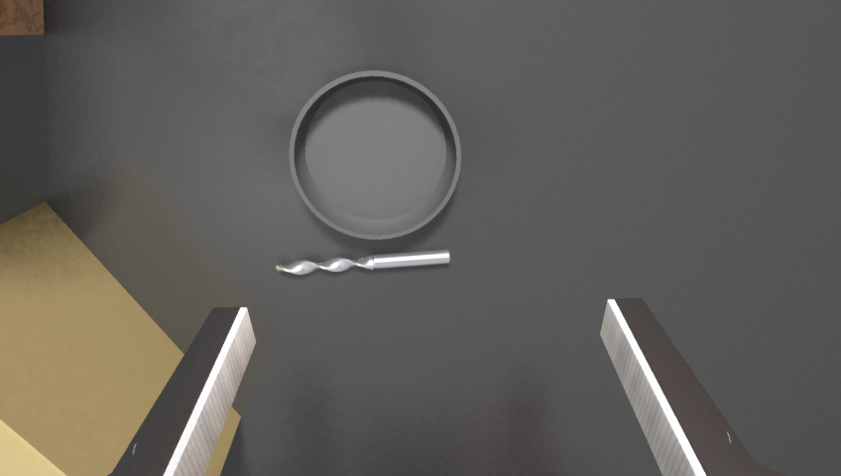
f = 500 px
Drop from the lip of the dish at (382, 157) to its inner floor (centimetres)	0.9
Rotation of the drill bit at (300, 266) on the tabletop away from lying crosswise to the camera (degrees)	3
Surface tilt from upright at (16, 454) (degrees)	90
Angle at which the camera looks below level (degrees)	67
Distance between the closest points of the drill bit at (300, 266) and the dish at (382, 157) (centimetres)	1.1
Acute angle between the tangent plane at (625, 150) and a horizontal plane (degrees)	0
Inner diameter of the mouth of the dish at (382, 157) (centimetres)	5.0
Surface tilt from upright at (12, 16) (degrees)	0
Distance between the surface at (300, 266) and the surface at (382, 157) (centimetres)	4.8
